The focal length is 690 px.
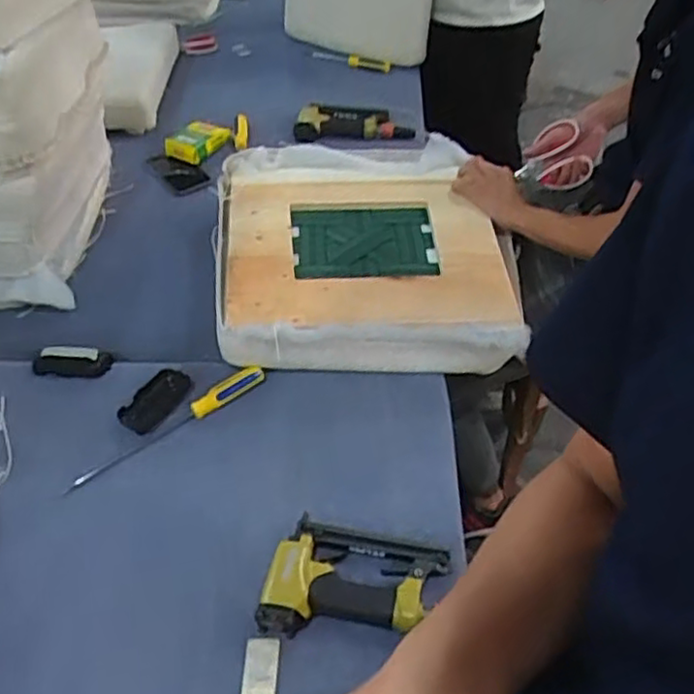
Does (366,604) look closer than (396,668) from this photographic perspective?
No

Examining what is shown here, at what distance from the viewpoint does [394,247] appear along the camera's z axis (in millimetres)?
1139

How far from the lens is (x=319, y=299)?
1027 millimetres

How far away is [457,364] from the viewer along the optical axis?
3.380 feet

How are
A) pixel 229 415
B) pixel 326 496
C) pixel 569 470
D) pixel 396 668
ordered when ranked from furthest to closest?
pixel 229 415
pixel 326 496
pixel 569 470
pixel 396 668

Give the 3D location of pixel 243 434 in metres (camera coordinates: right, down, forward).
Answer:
(-0.142, 0.121, 0.954)

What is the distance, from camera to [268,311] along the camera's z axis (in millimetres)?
1002

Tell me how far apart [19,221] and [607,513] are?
37.43 inches

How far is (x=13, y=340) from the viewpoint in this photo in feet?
3.672

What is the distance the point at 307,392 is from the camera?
1.014 meters

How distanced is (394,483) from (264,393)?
0.790 ft

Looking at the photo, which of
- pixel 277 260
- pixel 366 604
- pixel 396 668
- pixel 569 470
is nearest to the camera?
pixel 396 668

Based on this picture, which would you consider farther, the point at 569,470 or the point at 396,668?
the point at 569,470

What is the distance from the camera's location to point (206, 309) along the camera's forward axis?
124.1cm

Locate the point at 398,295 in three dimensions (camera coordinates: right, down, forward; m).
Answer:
(0.078, -0.078, 1.042)

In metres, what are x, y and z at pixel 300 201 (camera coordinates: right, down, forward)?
(-0.081, -0.257, 1.221)

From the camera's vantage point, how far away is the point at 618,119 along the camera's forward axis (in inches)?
47.77

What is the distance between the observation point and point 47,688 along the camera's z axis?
0.732 meters

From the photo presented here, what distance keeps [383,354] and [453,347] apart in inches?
4.06

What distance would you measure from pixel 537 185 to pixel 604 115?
16.0 cm

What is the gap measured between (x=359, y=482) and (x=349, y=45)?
1.780 metres

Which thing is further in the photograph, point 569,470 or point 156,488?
point 156,488

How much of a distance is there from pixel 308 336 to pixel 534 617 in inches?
24.79
